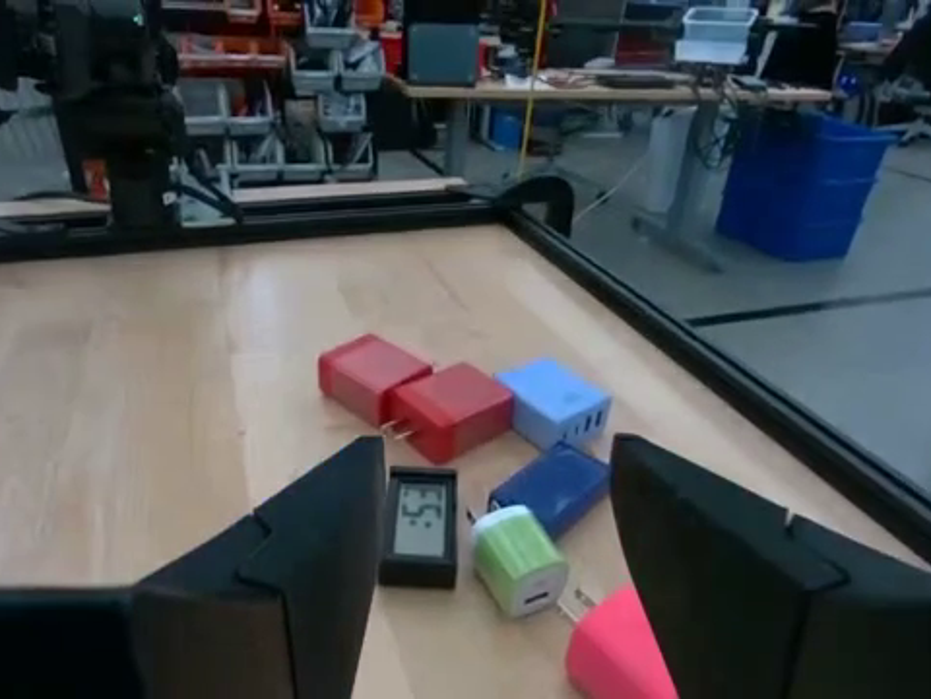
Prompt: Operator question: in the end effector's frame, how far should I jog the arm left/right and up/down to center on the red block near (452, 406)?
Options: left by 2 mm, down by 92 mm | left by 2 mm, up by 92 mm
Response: left by 2 mm, down by 92 mm

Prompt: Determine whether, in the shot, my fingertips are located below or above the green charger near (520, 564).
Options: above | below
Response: above

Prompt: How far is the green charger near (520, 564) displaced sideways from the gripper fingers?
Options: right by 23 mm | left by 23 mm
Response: right by 23 mm

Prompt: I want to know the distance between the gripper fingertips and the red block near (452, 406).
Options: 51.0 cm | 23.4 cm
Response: 23.4 cm

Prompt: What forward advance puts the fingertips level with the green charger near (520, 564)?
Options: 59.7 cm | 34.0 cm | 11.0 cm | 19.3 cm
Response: 11.0 cm

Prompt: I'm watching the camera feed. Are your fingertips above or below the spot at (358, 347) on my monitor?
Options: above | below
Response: below

